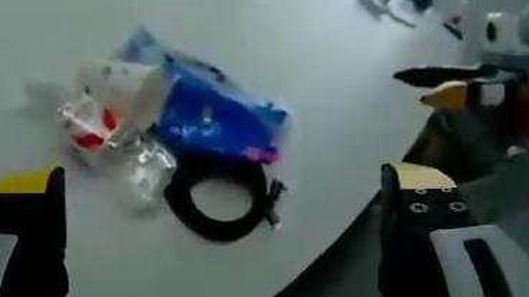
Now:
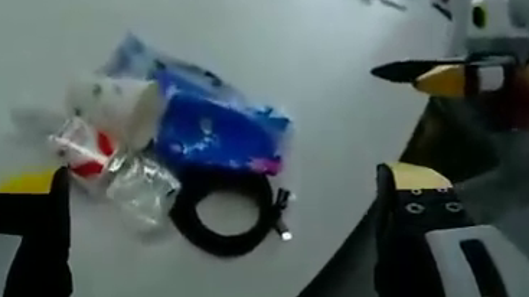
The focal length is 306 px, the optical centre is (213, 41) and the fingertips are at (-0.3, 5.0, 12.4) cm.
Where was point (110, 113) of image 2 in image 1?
[117, 92]
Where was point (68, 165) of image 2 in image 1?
[72, 135]
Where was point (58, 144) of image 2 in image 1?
[64, 117]
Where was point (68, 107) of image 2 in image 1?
[78, 84]
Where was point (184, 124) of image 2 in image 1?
[186, 111]
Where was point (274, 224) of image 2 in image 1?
[266, 213]
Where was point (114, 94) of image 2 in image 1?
[122, 75]
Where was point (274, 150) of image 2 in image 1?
[270, 141]
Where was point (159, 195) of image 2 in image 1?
[156, 174]
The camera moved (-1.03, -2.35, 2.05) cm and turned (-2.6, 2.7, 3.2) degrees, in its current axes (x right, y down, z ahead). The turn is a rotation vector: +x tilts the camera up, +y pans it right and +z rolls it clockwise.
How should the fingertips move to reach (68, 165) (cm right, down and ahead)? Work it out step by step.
Match in image 1: (72, 135)
Lens distortion: too large to triangulate
Depth ≈ 22.2 cm
Right of the camera ≈ -12.3 cm
Down from the camera ≈ 10.5 cm
From the fingertips = (right, down, depth) - fingertips = (-12.3, 10.5, 22.2) - (-0.3, 5.0, 12.4) = (-12.0, 5.5, 9.8) cm
Between the fingers? no
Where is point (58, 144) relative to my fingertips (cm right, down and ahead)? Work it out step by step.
Match in image 1: (64, 117)
Lens distortion: too large to triangulate
Depth ≈ 22.5 cm
Right of the camera ≈ -13.2 cm
Down from the camera ≈ 8.8 cm
From the fingertips = (right, down, depth) - fingertips = (-13.2, 8.8, 22.5) - (-0.3, 5.0, 12.4) = (-12.9, 3.8, 10.1) cm
Between the fingers? no
